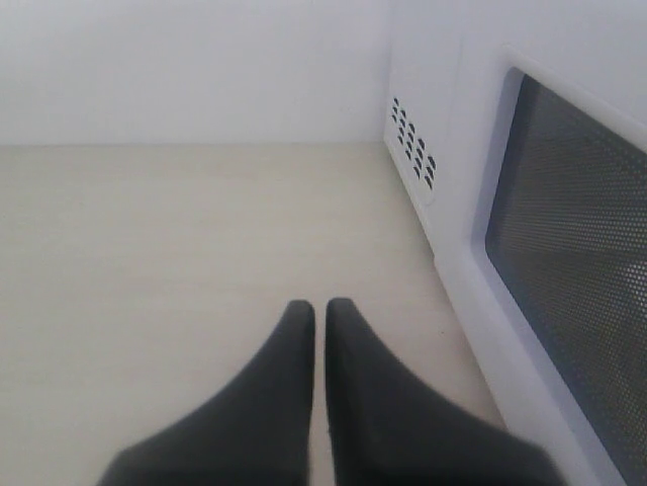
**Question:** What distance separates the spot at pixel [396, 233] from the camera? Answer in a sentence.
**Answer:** From the viewpoint of this photo, the spot at pixel [396, 233] is 0.494 metres away.

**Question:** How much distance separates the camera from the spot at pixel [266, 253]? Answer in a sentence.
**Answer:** Looking through the camera, the spot at pixel [266, 253] is about 0.463 metres away.

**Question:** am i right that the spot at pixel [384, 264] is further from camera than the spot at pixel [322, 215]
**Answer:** No

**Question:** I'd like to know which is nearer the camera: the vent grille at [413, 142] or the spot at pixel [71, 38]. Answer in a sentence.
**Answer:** For the vent grille at [413, 142] versus the spot at pixel [71, 38], closer to the camera is the vent grille at [413, 142].

